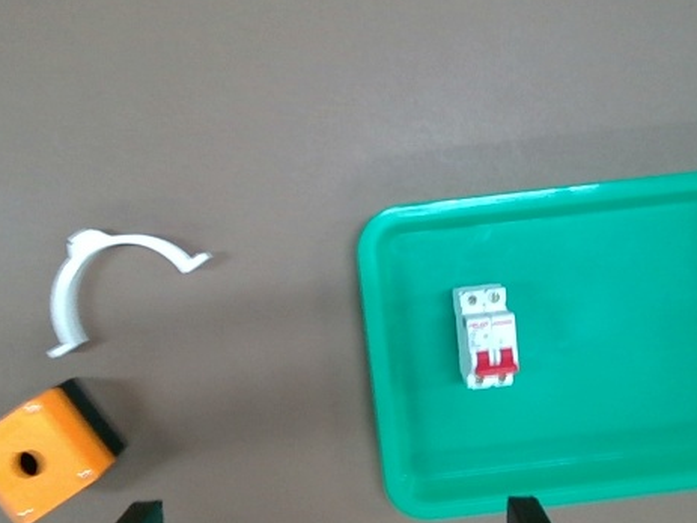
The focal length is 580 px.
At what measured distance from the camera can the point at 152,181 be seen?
482 millimetres

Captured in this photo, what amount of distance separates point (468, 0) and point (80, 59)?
0.308 metres

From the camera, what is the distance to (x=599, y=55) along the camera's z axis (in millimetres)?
461

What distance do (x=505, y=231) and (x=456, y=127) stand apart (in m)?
0.092

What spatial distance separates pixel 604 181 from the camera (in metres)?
0.455

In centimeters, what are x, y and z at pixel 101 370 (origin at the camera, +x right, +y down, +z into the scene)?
(-21.0, 9.3, 49.9)

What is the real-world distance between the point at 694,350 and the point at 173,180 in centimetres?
45.9

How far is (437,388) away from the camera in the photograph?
1.605 feet

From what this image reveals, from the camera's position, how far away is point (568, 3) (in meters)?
0.458

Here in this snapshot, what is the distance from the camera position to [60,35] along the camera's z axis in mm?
474

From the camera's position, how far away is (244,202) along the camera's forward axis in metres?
0.482

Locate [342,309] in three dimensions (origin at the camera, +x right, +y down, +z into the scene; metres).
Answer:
(-0.005, 0.041, 0.488)

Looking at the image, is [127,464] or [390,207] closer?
[390,207]

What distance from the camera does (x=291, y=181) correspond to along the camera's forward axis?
0.479 meters

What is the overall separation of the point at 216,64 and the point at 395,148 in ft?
0.510

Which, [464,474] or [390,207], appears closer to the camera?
[390,207]

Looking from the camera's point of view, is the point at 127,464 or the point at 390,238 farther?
the point at 127,464

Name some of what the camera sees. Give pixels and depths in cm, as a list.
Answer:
- tray (401,385): 48.7 cm
